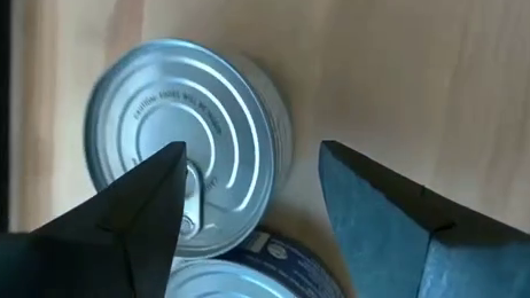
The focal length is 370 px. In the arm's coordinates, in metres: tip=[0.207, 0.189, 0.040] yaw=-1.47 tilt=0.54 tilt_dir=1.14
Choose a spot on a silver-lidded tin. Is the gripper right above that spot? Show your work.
Silver-lidded tin: at (192, 96)
Spot straight below the gripper: (286, 142)
Offset right in the picture ≈ -0.033 m
Offset up in the picture ≈ 0.016 m
Picture right, in the arm's axes = (cos(yaw), sin(yaw)) = (cos(-1.47), sin(-1.47)) = (0.101, -0.995)
Picture up, in the arm's axes = (-sin(yaw), cos(yaw)) = (0.995, 0.101)
Move = offset right × picture right + offset up × picture up = -0.033 × (0.101, -0.995) + 0.016 × (0.995, 0.101) = (0.013, 0.034) m
Goal = tip + move = (0.207, 0.189) + (0.013, 0.034) = (0.220, 0.223) m
Distance to move = √(0.013² + 0.034²) = 0.036 m
Lined up (within 0.02 m)? 0.036 ≥ 0.02, so no
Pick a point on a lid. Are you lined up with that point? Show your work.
Lid: at (210, 276)
Spot straight below the gripper: (286, 142)
Offset right in the picture ≈ -0.028 m
Offset up in the picture ≈ -0.054 m
Picture right, in the arm's axes = (cos(yaw), sin(yaw)) = (cos(-1.47), sin(-1.47)) = (0.101, -0.995)
Picture up, in the arm's axes = (-sin(yaw), cos(yaw)) = (0.995, 0.101)
Move = offset right × picture right + offset up × picture up = -0.028 × (0.101, -0.995) + (-0.054) × (0.995, 0.101) = (-0.057, 0.022) m
Goal = tip + move = (0.207, 0.189) + (-0.057, 0.022) = (0.150, 0.211) m
Distance to move = √((-0.057)² + 0.022²) = 0.061 m
Lined up (within 0.02 m)? 0.061 ≥ 0.02, so no
